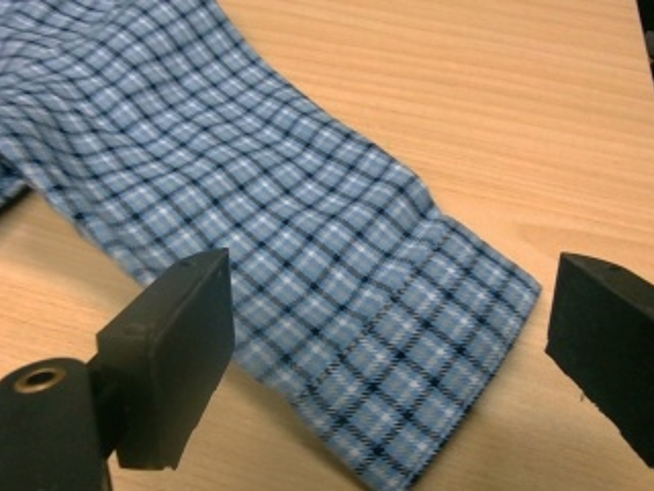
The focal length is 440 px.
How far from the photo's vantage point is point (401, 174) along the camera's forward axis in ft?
0.478

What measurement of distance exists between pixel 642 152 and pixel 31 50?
0.256 metres

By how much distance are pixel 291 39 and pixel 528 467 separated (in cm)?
20.1

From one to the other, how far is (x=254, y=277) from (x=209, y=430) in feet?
0.142

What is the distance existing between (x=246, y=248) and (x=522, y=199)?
0.330 feet

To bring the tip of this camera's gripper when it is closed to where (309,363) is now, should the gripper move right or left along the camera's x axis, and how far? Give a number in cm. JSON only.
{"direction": "left", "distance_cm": 1.9}

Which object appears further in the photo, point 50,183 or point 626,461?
point 50,183

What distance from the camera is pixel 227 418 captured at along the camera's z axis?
11.5 cm

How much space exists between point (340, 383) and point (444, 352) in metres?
0.030

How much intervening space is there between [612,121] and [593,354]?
15.0 cm

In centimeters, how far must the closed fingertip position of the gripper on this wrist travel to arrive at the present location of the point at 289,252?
3.7

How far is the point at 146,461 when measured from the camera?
2.59 inches

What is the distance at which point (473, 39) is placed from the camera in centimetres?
21.9

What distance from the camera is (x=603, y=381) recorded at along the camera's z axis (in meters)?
0.076

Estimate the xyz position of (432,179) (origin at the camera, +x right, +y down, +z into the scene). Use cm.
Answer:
(4.0, -2.5, 16.5)

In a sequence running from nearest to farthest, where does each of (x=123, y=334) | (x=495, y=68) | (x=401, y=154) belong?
(x=123, y=334) → (x=401, y=154) → (x=495, y=68)

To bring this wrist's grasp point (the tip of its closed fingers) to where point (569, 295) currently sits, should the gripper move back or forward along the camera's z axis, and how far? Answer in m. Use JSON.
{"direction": "back", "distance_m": 0.026}

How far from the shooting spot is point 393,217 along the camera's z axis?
0.141 metres

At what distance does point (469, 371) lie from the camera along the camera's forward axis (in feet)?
0.384

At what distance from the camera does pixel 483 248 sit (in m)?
0.137

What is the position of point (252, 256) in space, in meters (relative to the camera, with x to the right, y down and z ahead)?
(-0.023, 0.003, 0.137)

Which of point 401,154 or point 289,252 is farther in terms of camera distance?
point 401,154

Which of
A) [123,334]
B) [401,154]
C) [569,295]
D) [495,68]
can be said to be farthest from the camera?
[495,68]

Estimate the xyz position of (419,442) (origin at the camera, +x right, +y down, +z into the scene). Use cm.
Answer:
(2.3, 4.9, 10.8)

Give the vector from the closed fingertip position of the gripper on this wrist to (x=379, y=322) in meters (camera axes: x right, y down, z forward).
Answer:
(0.000, 0.013, 0.012)

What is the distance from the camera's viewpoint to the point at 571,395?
11.8 centimetres

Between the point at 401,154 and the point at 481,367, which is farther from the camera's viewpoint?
the point at 401,154
